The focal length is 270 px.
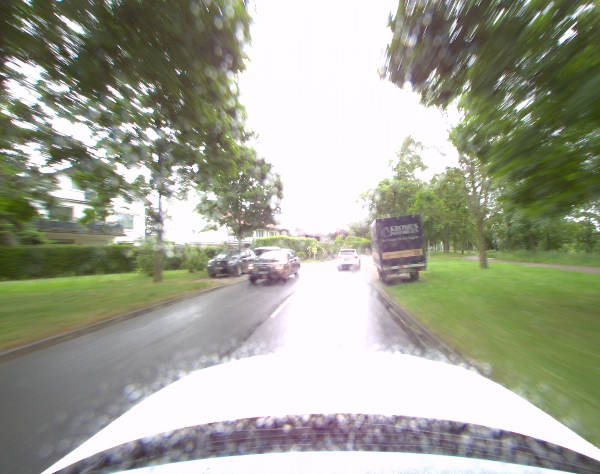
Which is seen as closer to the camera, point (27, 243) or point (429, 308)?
point (429, 308)

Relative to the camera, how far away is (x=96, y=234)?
1042 inches

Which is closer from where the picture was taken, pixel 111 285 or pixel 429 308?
pixel 429 308

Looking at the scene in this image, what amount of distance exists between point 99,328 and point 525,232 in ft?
97.9

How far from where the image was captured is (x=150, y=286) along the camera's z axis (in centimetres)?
1126

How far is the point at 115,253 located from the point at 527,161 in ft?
75.4

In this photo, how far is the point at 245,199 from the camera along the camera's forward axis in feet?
71.1

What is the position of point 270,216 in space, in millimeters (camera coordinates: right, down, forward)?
(-2350, -1646, 22794)

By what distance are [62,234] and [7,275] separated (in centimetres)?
1161

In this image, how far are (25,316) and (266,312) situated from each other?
5.09 m

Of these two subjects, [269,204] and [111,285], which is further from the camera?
[269,204]

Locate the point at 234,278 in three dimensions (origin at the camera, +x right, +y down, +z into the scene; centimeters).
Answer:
(-342, 223, 1459)

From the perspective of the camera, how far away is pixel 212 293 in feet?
33.2

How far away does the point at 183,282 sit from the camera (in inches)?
505

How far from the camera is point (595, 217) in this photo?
30712 mm

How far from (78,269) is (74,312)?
1454 cm

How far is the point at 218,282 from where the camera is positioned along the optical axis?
41.1 feet

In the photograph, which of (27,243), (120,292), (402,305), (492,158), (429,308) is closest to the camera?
(492,158)

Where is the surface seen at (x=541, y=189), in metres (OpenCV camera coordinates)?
(5.06, -0.97, 5.20)

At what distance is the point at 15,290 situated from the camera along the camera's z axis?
33.3ft

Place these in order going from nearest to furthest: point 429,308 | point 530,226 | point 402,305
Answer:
point 429,308 → point 402,305 → point 530,226

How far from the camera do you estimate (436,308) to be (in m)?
6.02

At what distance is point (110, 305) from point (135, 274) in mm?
11256
